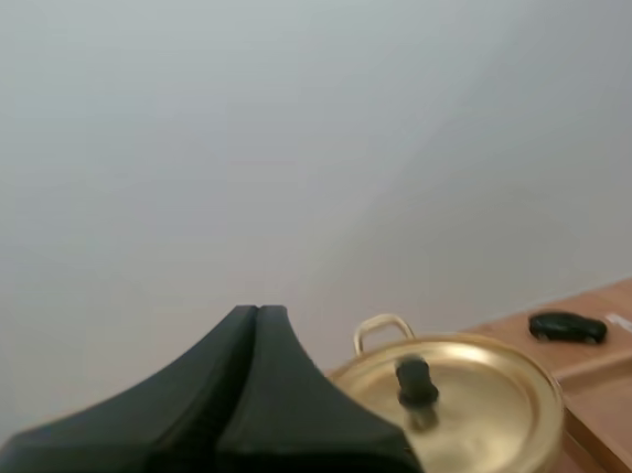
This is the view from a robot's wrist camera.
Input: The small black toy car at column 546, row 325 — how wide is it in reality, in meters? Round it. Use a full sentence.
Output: The physical width of the small black toy car at column 546, row 325 comes out to 0.03m.
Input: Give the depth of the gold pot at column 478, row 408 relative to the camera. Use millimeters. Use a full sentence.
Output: Measured from the camera, the gold pot at column 478, row 408 is 272mm away.
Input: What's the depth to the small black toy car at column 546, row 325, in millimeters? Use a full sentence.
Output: The estimated depth of the small black toy car at column 546, row 325 from the camera is 432mm.
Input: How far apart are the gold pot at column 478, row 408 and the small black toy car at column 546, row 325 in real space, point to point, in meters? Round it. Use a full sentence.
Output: The distance from the gold pot at column 478, row 408 to the small black toy car at column 546, row 325 is 0.21m.
